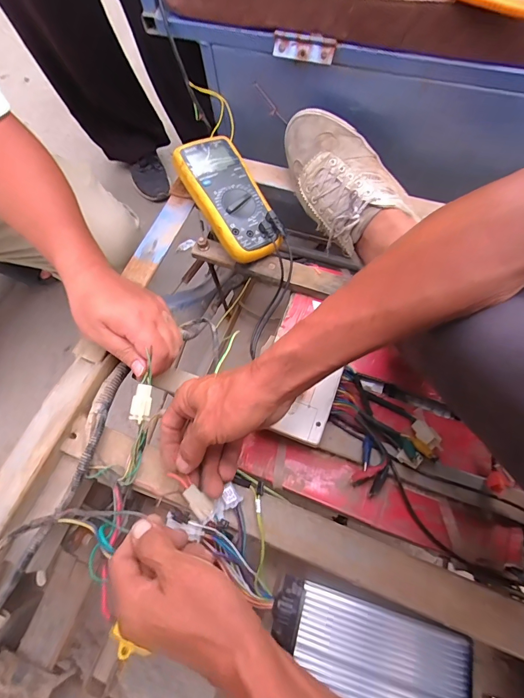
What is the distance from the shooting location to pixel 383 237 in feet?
1.34

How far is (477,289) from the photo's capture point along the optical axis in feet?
0.81

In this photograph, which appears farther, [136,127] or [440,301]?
[136,127]

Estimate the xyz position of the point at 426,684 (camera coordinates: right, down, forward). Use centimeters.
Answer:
(13.8, 28.0, 32.6)

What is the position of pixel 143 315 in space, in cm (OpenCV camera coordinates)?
(-12.1, -3.6, 38.7)

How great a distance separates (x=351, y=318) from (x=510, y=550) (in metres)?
0.28

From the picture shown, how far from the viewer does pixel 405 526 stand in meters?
0.39

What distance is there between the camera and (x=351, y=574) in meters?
0.35

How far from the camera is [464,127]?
435 mm

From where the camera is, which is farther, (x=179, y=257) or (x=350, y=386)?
(x=179, y=257)

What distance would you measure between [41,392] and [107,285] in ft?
2.10

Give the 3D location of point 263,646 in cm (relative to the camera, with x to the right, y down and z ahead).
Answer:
(0.2, 20.6, 27.2)

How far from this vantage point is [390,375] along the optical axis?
443 mm

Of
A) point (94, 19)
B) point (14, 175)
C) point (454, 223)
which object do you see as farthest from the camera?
point (94, 19)

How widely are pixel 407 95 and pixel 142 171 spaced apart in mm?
804

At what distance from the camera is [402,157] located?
1.628 feet

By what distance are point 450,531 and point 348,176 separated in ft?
1.32

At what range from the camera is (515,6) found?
1.022 feet

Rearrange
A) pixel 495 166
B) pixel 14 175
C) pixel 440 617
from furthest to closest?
1. pixel 495 166
2. pixel 14 175
3. pixel 440 617

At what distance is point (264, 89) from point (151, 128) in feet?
2.09

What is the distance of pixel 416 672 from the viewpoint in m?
0.33

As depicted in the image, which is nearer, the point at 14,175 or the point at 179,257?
the point at 14,175

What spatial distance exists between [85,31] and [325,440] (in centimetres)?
87.8
